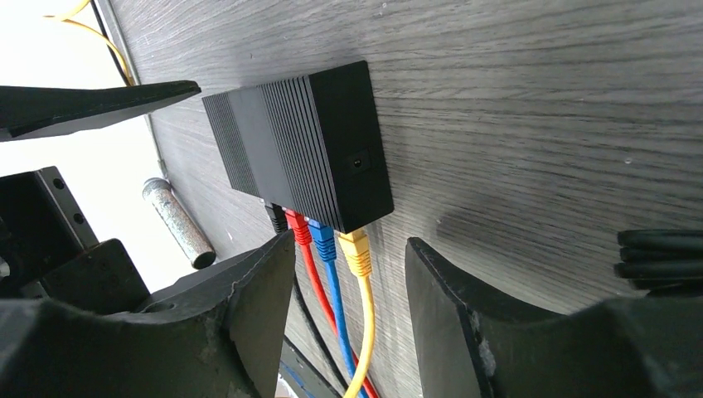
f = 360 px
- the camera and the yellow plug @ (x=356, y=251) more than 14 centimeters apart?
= Yes.
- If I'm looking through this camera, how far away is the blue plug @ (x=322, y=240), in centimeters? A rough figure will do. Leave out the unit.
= 19
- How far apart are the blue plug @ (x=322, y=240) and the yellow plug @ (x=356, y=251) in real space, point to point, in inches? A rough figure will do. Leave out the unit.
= 1
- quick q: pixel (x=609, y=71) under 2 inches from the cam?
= No.
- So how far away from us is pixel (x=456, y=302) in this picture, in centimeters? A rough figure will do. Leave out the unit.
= 8
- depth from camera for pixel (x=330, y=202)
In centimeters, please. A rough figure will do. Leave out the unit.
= 15
